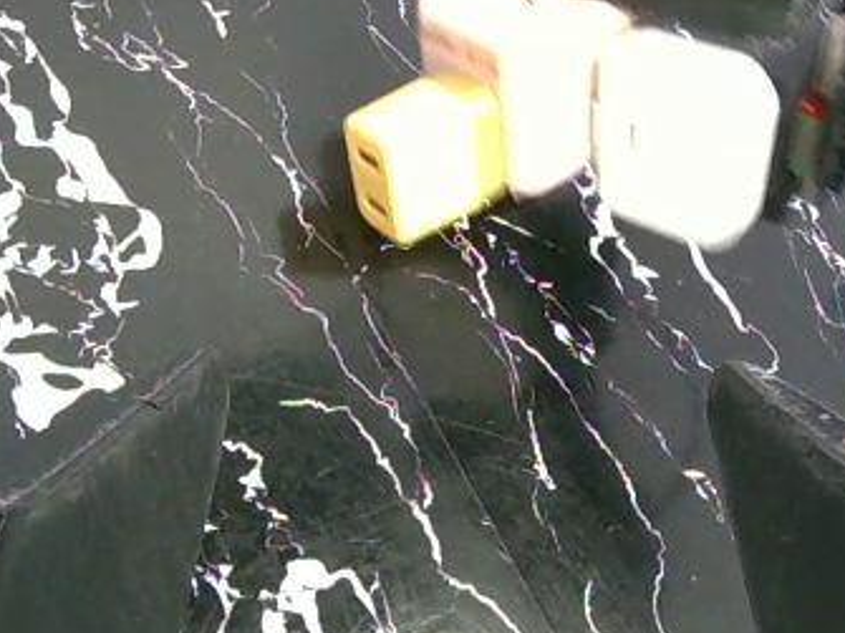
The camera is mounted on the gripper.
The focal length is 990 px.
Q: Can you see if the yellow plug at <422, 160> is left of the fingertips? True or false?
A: True
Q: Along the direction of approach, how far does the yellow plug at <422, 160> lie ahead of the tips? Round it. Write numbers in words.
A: Fourteen centimetres
